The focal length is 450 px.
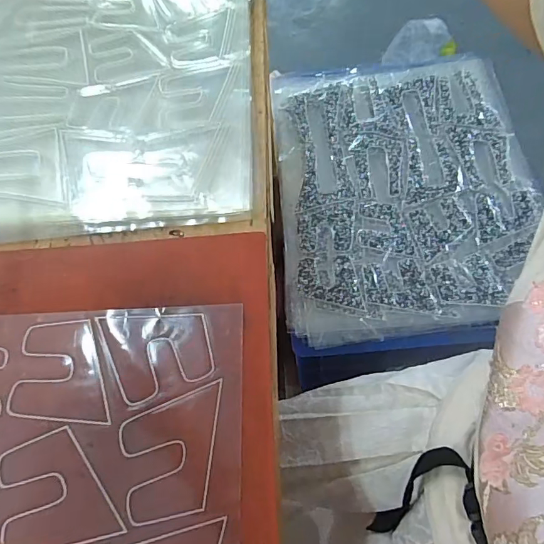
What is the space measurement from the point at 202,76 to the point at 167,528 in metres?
0.541

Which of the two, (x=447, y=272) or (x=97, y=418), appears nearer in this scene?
(x=97, y=418)

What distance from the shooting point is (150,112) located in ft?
1.992

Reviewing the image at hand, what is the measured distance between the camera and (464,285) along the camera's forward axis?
698mm

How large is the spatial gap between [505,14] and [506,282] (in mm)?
464

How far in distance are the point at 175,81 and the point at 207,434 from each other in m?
0.466

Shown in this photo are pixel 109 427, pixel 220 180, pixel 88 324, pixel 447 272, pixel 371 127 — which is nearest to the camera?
pixel 109 427

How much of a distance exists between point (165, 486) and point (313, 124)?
0.696m

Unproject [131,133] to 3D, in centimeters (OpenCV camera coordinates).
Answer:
(-18.4, -18.3, 59.6)

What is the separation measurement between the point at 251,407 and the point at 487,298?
0.438 meters

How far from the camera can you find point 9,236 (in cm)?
54.6

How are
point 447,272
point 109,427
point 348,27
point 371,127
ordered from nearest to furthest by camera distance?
point 109,427 → point 447,272 → point 371,127 → point 348,27

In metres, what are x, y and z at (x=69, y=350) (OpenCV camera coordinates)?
(-0.211, 0.081, 0.480)

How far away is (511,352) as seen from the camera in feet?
0.906

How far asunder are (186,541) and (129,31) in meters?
0.666

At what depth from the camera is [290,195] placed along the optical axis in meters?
0.804

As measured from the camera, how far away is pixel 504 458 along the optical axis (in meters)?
0.252

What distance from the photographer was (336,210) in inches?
30.87

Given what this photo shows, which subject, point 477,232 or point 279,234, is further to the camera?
point 279,234

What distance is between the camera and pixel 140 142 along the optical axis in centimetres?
58.9

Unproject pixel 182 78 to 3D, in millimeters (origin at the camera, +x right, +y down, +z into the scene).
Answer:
(-124, -269, 623)

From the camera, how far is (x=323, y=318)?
0.713m
